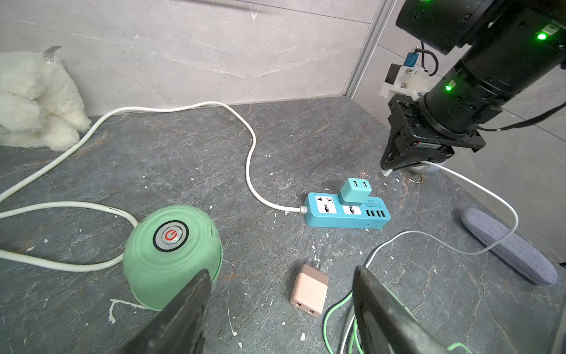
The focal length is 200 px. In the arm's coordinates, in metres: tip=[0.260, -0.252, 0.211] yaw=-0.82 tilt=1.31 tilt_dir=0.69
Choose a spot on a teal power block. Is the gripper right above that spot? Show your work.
Teal power block: pixel (327, 213)
Spot straight below the gripper: (247, 351)
Gap right in the picture ≈ 0.115 m
Gap up in the picture ≈ 0.172 m
Picture right, in the arm's axes = (cos(yaw), sin(yaw)) = (cos(-0.82), sin(-0.82)) = (0.682, -0.731)
Picture up, in the arm's axes = (-sin(yaw), cos(yaw)) = (0.731, 0.682)
Move = gap right × picture right + gap up × picture up = 0.115 × (0.682, -0.731) + 0.172 × (0.731, 0.682) = (0.204, 0.033) m
Target = tip + move = (0.260, -0.252) + (0.204, 0.033) = (0.464, -0.219) m
Distance to move = √(0.204² + 0.033²) = 0.207 m
Lined up (within 0.02 m)? 0.207 ≥ 0.02, so no
